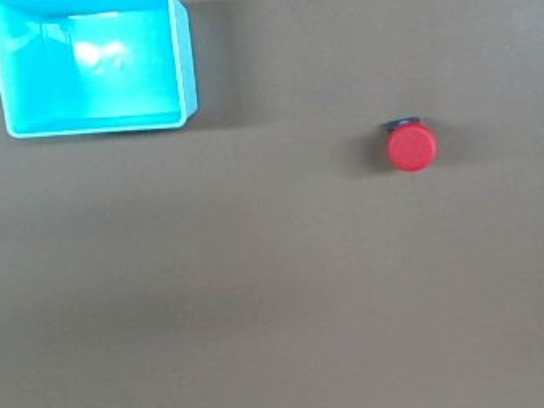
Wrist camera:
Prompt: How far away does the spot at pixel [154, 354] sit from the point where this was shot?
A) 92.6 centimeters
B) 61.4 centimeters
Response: B)

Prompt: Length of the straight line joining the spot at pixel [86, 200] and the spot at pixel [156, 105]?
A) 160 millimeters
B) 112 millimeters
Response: B)

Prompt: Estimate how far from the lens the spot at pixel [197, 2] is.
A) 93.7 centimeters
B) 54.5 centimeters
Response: B)

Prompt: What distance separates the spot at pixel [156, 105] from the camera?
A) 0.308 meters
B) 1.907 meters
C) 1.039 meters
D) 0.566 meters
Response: D)

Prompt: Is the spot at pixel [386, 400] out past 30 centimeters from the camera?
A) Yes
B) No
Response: A)

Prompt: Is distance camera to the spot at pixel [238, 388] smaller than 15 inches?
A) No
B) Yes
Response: A)

